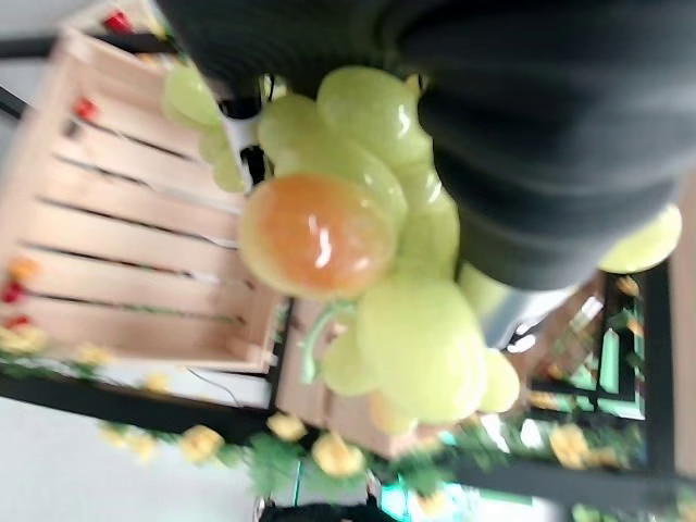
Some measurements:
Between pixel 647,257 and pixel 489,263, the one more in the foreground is pixel 489,263.
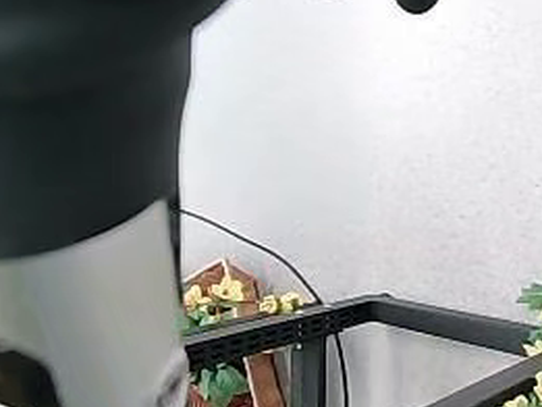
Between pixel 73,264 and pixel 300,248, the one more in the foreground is pixel 73,264.
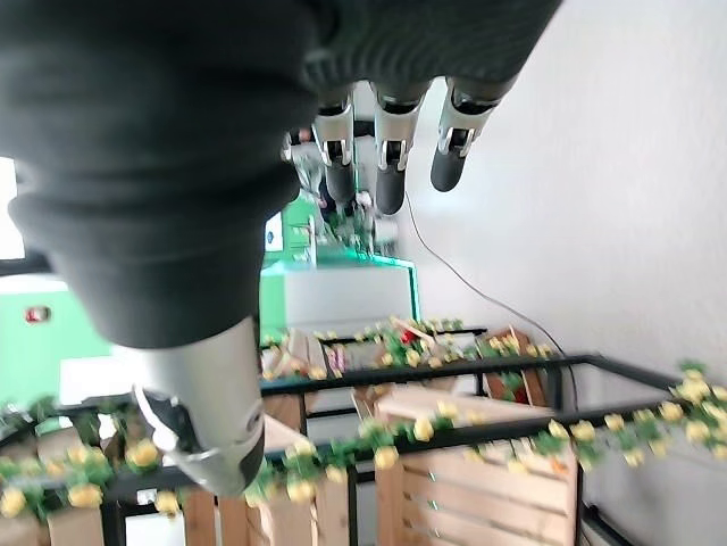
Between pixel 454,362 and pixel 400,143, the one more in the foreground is pixel 400,143.
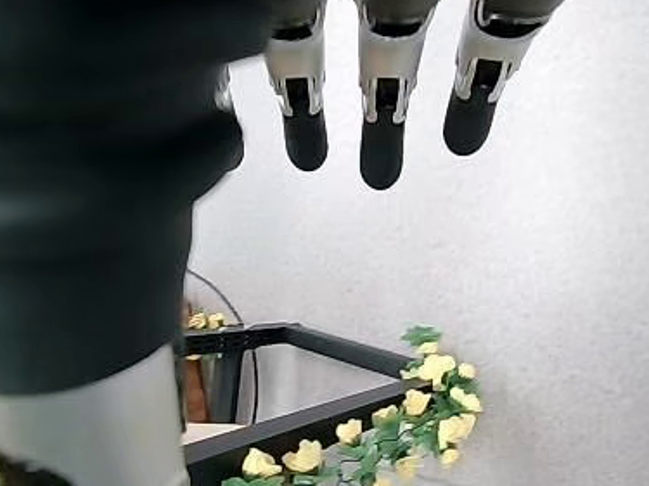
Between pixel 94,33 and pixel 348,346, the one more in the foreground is pixel 94,33.
